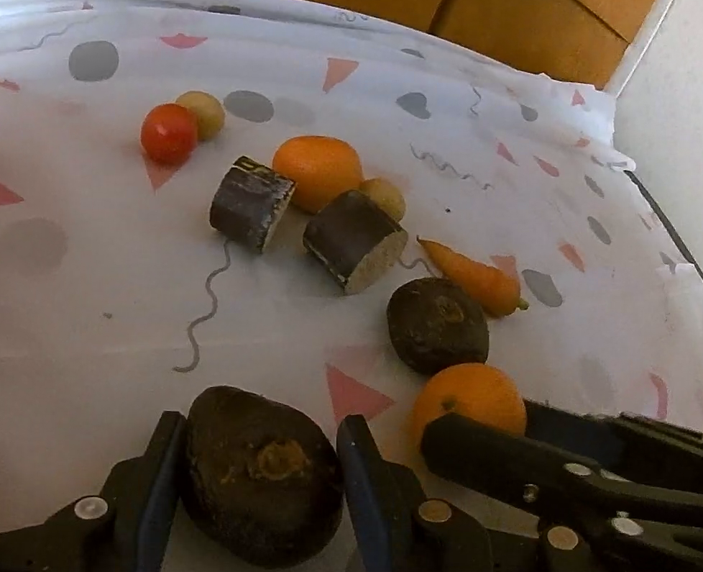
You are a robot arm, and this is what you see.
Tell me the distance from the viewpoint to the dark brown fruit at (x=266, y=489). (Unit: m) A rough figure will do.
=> roughly 0.09 metres
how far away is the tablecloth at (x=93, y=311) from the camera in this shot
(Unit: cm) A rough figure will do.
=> roughly 13 centimetres
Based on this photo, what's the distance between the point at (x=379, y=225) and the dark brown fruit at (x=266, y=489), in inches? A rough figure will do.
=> roughly 4 inches
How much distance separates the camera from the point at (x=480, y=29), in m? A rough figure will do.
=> roughly 0.46 metres
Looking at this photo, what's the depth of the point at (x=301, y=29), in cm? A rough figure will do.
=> roughly 34 centimetres
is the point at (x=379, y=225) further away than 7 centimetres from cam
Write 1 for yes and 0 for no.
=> 1
